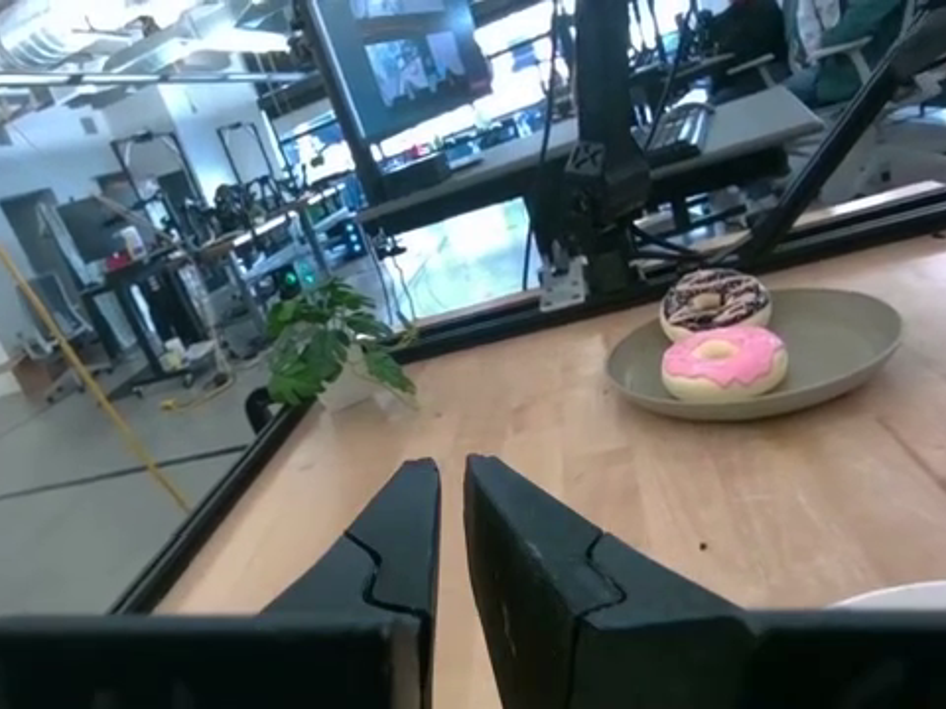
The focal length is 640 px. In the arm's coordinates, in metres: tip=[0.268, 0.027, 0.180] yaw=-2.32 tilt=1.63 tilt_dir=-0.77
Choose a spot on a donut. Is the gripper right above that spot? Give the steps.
Donut: pixel (726, 365)
Where the gripper would land: below the image
Offset right in the image ≈ 0.183 m
Offset up in the image ≈ 0.312 m
Image right, in the arm's axes = (cos(yaw), sin(yaw)) = (cos(-2.32), sin(-2.32)) = (-0.681, -0.732)
Image up, in the arm's axes = (-sin(yaw), cos(yaw)) = (0.732, -0.681)
Move = offset right · image right + offset up · image up = 0.183 · (-0.681, -0.732) + 0.312 · (0.732, -0.681) = (0.104, -0.346) m
Goal = tip + move = (0.268, 0.027) + (0.104, -0.346) = (0.372, -0.319) m
Distance to move = √(0.104² + (-0.346)²) = 0.361 m
Lined up (within 0.02 m)? 0.361 ≥ 0.02, so no
